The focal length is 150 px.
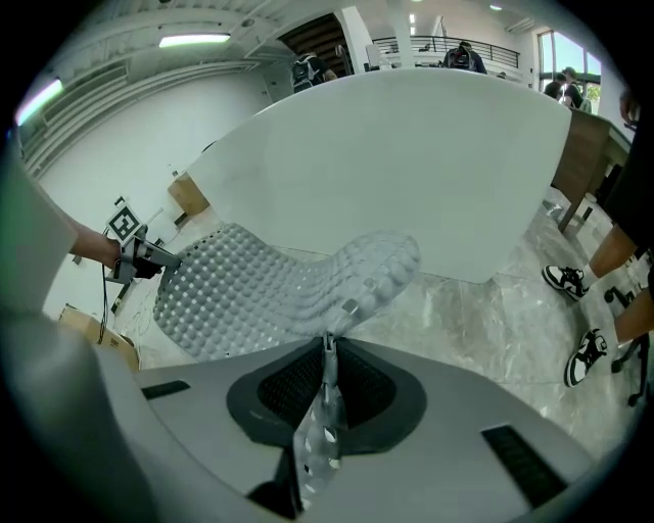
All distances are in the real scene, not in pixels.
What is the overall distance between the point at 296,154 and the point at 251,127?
0.528ft

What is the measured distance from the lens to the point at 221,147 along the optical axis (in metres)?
0.400

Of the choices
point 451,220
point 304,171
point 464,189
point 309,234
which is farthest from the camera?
point 309,234

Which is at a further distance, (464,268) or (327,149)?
(464,268)

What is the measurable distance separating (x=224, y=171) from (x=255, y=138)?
10.09 inches

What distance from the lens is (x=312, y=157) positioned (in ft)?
1.130

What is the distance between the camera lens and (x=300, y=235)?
63.4cm

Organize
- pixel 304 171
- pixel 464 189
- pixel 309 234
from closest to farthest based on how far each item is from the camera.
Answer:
pixel 464 189 < pixel 304 171 < pixel 309 234

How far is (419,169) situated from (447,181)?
0.066m

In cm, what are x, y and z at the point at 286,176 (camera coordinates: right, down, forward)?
(-12.9, -25.6, 41.7)

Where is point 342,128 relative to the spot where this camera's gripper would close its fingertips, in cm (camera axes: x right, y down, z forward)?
(3.4, -33.3, 15.6)

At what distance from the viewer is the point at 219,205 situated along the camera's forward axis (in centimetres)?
70.7

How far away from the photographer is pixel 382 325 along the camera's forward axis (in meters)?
0.446

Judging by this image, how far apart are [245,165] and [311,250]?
0.428m

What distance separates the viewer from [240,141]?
36.2 centimetres

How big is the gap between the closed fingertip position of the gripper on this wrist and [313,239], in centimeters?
53.6

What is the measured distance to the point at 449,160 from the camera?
0.740 feet

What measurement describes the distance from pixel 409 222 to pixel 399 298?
25.4 centimetres

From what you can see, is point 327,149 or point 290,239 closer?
point 327,149

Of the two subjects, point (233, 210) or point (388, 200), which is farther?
point (233, 210)

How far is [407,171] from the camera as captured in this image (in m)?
0.284

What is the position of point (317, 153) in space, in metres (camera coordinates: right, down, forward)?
(-0.031, -0.264, 0.330)

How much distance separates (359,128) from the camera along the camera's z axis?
9.91 inches

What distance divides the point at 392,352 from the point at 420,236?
40.9 centimetres

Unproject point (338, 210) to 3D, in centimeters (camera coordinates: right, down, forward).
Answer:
(2.7, -15.4, 45.4)

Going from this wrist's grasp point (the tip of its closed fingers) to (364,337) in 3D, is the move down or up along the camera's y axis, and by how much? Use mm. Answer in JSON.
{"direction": "down", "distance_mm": 180}

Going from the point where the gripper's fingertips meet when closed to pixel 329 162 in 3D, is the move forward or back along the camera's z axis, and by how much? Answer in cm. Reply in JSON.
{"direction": "forward", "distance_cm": 23.3}
